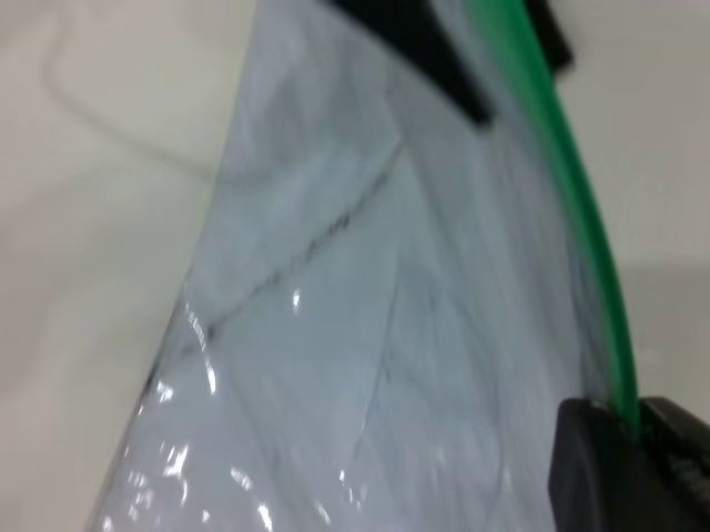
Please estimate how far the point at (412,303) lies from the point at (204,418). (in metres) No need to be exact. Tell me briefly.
The straight-line distance between the point at (412,303) and the point at (204,418) is 0.11 metres.
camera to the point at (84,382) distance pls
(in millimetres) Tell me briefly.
The point at (84,382) has a depth from the camera of 310 millimetres.
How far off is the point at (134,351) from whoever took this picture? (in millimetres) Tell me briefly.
Looking through the camera, the point at (134,351) is about 305 millimetres away.
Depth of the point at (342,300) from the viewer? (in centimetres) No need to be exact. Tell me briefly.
From the viewpoint of this photo, the point at (342,300) is 28 centimetres away.
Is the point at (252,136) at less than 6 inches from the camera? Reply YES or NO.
NO
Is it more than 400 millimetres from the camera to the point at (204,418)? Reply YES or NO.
NO
